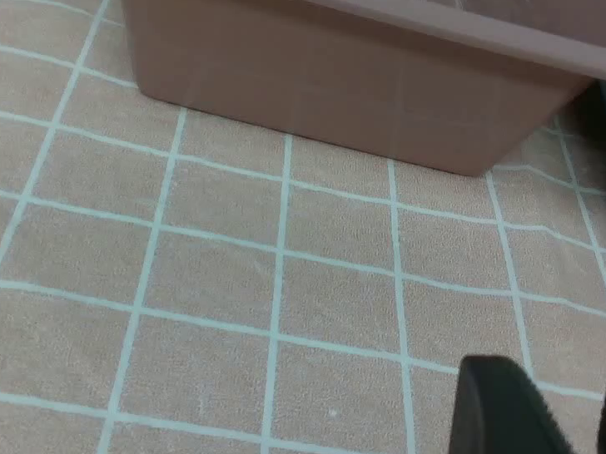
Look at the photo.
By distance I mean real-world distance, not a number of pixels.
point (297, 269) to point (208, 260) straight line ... 33 mm
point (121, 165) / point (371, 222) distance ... 102 mm
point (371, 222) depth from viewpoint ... 305 mm
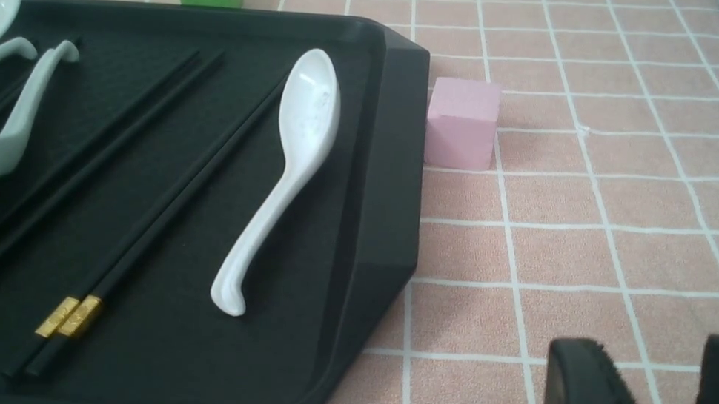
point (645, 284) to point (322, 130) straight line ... 181 mm
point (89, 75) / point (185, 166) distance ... 123 mm
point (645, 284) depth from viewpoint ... 328 mm
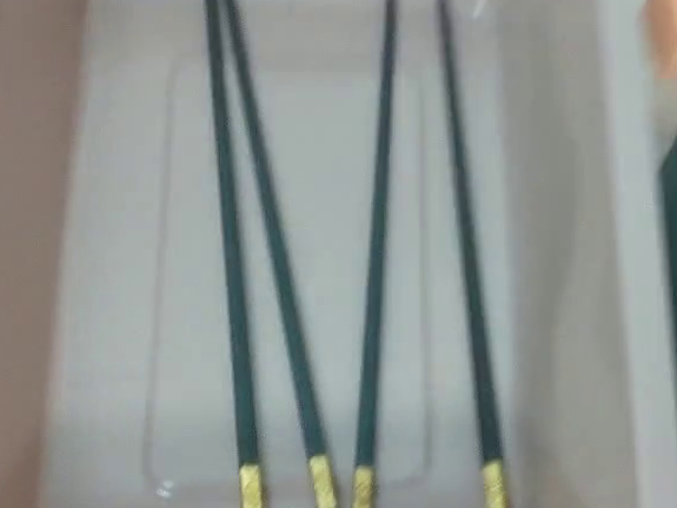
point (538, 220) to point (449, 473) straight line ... 98 mm
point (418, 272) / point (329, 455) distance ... 76 mm
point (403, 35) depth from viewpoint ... 436 mm
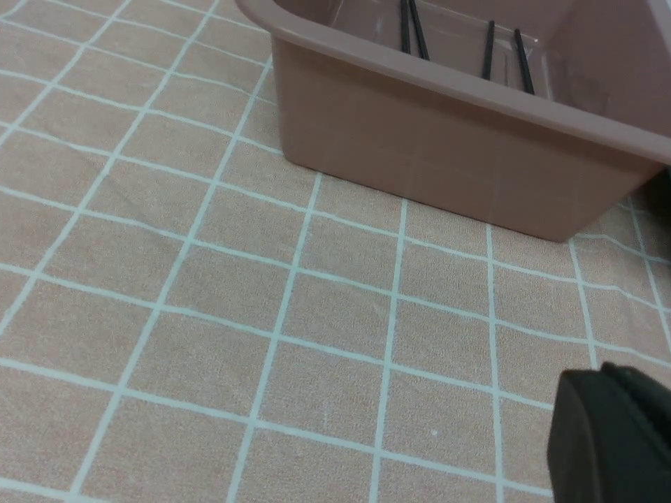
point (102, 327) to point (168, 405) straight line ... 41 mm
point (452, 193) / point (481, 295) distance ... 55 mm
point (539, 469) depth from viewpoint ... 240 mm
